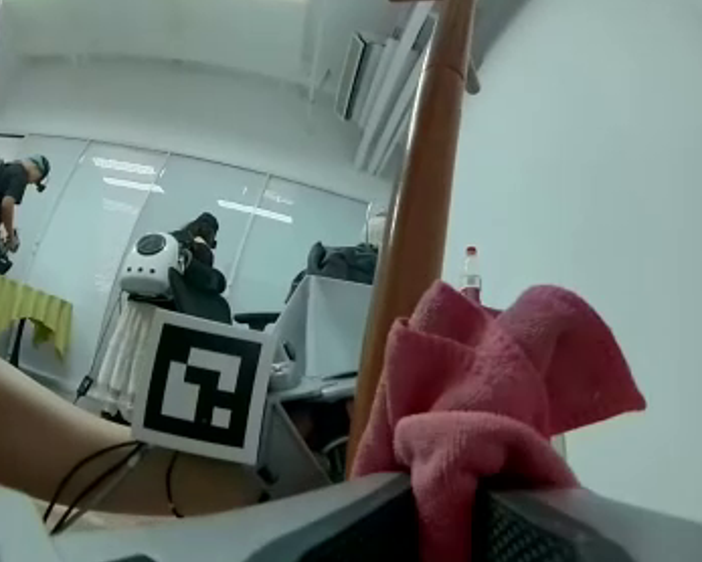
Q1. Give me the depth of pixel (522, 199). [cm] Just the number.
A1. 75.8

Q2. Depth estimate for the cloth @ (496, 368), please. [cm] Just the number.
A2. 8.8

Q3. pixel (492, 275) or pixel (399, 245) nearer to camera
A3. pixel (399, 245)

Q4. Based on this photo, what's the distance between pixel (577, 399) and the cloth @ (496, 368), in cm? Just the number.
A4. 3.8

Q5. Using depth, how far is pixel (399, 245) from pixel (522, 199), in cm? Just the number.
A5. 80.1

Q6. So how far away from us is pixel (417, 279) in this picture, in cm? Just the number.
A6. 12.9

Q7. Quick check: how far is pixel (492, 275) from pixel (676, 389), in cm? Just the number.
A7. 59.2

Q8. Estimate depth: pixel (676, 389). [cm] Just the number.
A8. 25.2

